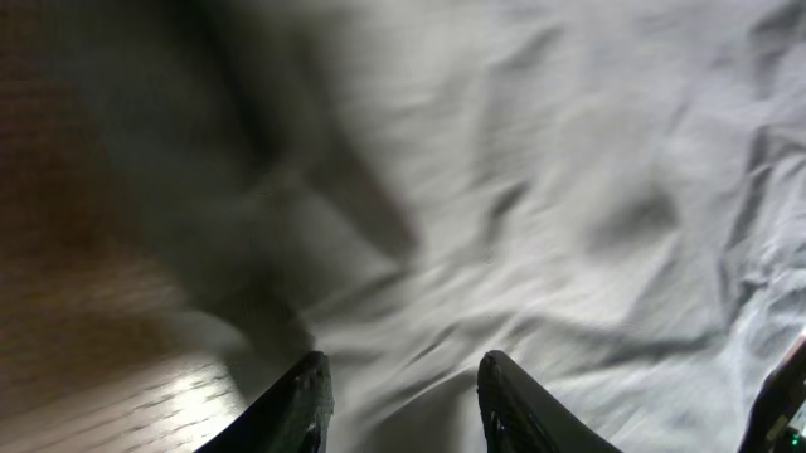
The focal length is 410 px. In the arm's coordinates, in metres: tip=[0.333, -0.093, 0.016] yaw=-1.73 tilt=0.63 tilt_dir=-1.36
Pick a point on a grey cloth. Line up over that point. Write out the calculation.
Grey cloth: pixel (451, 222)
Where the gripper would land: (346, 323)
Error right in the picture ≈ 0.037 m
Error up in the picture ≈ 0.026 m
Picture right, in the arm's axes = (cos(yaw), sin(yaw)) = (cos(-1.73), sin(-1.73)) = (-0.159, -0.987)
Picture up, in the arm's axes = (-sin(yaw), cos(yaw)) = (0.987, -0.159)
Move = error right × picture right + error up × picture up = 0.037 × (-0.159, -0.987) + 0.026 × (0.987, -0.159) = (0.020, -0.041) m
New position = tip + move = (0.333, -0.093) + (0.020, -0.041) = (0.353, -0.134) m
Length of the move = √(0.020² + (-0.041)²) = 0.046 m
Lined up before moving (within 0.02 m)? 0.046 ≥ 0.02, so no
